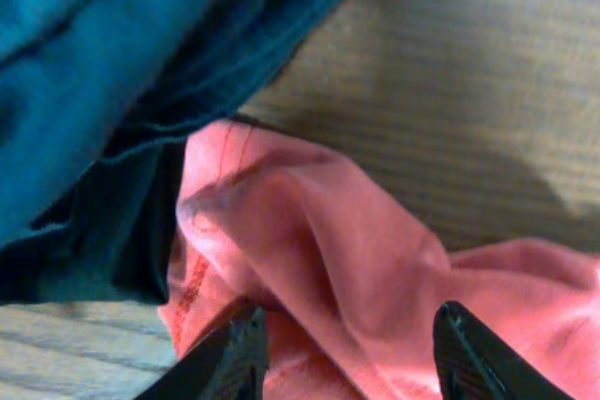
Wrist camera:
left/right + up/down from the tool axis to the jeans at (44, 52)
Measure in inches.
Answer: The planar move that aligns the end effector with the jeans at (44, 52) is 1.5 in left and 2.4 in up.
Range to the jeans at (44, 52), in inches?
Answer: The range from the camera to the jeans at (44, 52) is 2.2 in.
